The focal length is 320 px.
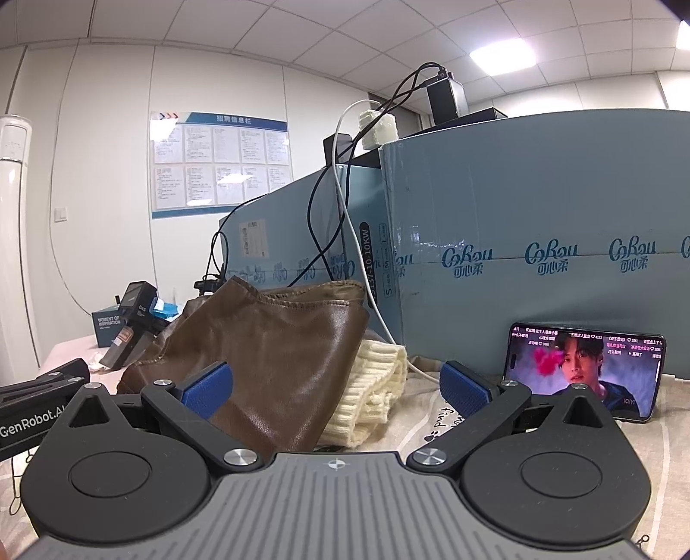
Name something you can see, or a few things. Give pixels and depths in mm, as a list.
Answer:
- phone (587, 371): 206 mm
- cream ribbed knit (375, 396): 239 mm

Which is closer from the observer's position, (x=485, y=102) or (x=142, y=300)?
(x=142, y=300)

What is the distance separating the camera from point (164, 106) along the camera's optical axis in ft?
5.795

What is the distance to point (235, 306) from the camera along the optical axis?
0.320 m

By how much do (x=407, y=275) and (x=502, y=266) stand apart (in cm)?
10.3

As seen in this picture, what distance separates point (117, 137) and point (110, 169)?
9.11 inches

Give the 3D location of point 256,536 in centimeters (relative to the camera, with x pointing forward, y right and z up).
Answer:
(3.7, -1.2, -3.8)

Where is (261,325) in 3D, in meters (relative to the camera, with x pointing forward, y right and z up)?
(0.307, -0.070, -0.037)

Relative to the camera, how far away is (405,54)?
2317 millimetres

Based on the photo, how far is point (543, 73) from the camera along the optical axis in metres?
2.315

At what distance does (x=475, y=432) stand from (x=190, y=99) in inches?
99.87

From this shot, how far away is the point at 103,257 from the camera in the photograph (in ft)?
5.201

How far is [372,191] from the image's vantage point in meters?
0.434

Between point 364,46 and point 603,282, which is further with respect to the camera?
point 364,46

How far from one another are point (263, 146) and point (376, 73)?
4.831ft

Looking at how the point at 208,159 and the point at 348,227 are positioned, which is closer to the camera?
the point at 348,227

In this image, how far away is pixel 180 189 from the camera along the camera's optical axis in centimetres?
191.8

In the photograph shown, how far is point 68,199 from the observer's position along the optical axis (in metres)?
1.395
